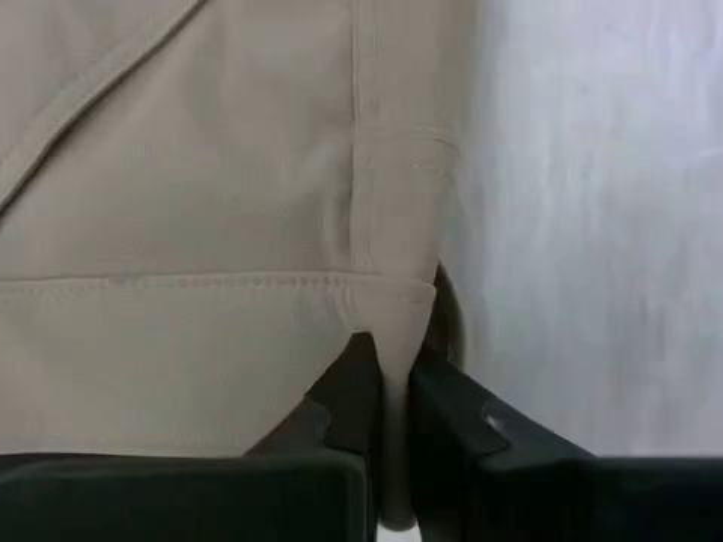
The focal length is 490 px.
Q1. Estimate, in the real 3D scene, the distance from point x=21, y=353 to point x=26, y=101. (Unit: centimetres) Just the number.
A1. 7.6

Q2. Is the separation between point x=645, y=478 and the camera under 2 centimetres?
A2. No

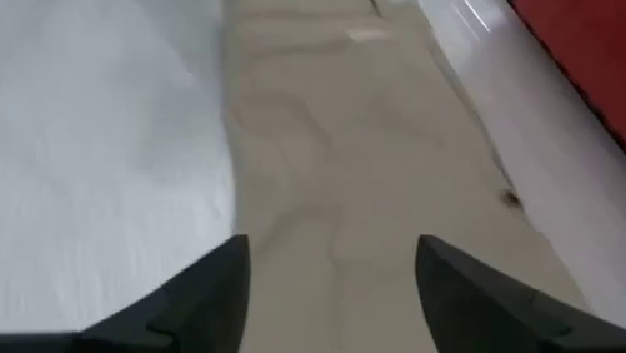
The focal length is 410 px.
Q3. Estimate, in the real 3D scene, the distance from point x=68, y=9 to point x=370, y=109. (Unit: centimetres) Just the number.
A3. 33.0

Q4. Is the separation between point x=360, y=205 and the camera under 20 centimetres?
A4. No

